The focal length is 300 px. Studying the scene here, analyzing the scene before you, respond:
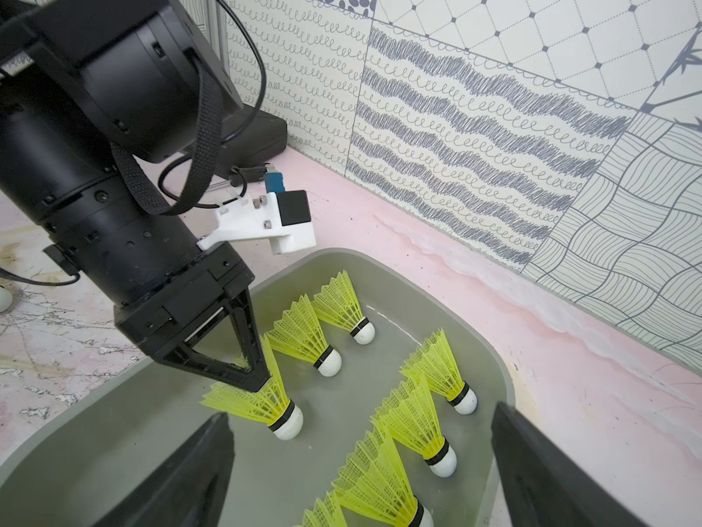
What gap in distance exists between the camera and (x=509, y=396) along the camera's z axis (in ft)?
0.883

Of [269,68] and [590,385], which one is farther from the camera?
[269,68]

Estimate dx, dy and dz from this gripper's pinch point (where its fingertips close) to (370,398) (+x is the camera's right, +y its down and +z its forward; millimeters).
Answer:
(16, 81, 211)

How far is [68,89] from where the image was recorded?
0.435 feet

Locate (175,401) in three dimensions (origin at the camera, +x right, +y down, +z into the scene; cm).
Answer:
(-15.4, 11.3, 26.6)

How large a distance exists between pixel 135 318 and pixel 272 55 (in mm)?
676

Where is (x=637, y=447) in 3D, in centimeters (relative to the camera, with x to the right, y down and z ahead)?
(32.6, 19.6, 32.7)

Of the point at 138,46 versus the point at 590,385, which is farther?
the point at 590,385

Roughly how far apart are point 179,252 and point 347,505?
0.202 meters

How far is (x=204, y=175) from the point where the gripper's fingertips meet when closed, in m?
0.132

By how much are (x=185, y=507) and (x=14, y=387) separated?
31.2cm

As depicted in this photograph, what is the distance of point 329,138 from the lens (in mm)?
653

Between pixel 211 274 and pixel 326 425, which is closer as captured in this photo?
pixel 211 274

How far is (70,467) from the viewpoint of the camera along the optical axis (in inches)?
8.28

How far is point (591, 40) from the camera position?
1.186 ft

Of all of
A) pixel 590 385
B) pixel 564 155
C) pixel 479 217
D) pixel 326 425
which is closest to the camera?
pixel 326 425

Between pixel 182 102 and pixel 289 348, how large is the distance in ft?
0.701

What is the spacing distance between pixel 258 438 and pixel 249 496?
0.128ft

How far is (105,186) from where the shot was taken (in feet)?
0.511

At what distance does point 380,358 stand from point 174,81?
296 millimetres

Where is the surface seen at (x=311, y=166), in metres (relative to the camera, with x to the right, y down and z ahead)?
(-0.085, -0.198, 0.642)

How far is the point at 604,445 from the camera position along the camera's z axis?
32.1cm

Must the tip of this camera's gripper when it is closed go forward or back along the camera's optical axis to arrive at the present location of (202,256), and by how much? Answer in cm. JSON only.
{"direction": "forward", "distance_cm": 7.5}

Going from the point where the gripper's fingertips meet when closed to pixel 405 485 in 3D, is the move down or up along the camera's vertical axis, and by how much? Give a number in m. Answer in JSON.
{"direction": "down", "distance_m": 0.110}

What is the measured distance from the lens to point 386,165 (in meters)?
0.603

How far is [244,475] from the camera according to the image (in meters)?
0.245

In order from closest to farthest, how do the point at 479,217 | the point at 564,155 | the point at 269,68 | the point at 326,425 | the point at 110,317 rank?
the point at 326,425
the point at 110,317
the point at 564,155
the point at 479,217
the point at 269,68
